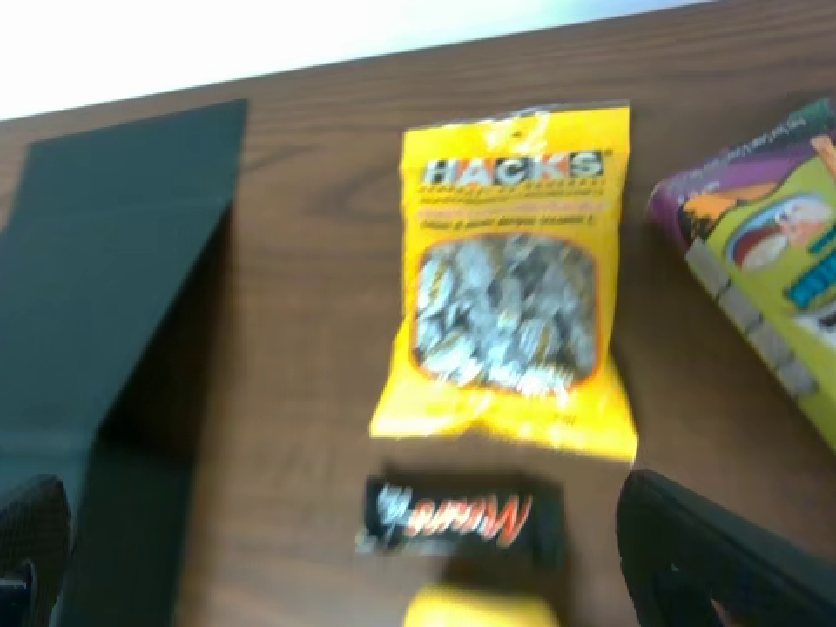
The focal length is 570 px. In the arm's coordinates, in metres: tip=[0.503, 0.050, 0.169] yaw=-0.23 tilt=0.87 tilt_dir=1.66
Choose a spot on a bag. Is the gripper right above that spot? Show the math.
Bag: at (512, 180)
Going straight down, the gripper lands at: (470, 530)
Offset right in the image ≈ 0.034 m
Offset up in the image ≈ 0.161 m
Image right, in the arm's axes = (cos(yaw), sin(yaw)) = (cos(-0.23), sin(-0.23)) = (0.974, -0.228)
Image up, in the arm's axes = (-sin(yaw), cos(yaw)) = (0.228, 0.974)
Move = offset right × image right + offset up × image up = 0.034 × (0.974, -0.228) + 0.161 × (0.228, 0.974) = (0.070, 0.149) m
Target = tip + move = (0.503, 0.050) + (0.070, 0.149) = (0.573, 0.199) m
Length of the move = √(0.070² + 0.149²) = 0.165 m
Lined up (within 0.02 m)? 0.165 ≥ 0.02, so no
